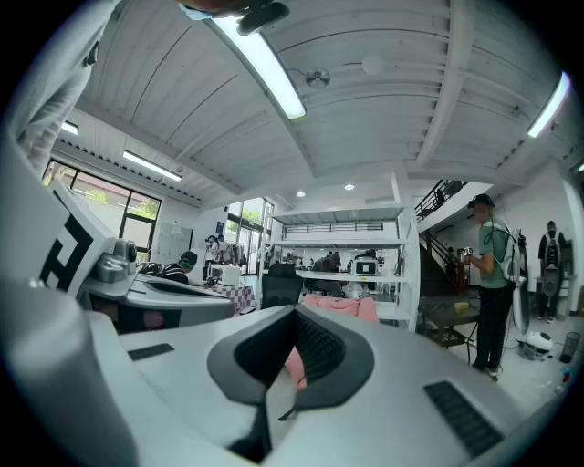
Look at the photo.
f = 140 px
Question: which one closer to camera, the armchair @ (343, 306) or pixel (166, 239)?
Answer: the armchair @ (343, 306)

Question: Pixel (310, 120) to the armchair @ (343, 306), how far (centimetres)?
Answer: around 214.6 cm

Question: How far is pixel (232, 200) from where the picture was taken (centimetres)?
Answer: around 342.7 cm

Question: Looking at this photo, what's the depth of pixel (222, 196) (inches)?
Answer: around 140.8 in

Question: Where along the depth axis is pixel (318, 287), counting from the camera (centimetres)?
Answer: around 237.5 cm

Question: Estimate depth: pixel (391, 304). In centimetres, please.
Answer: around 159.8 cm

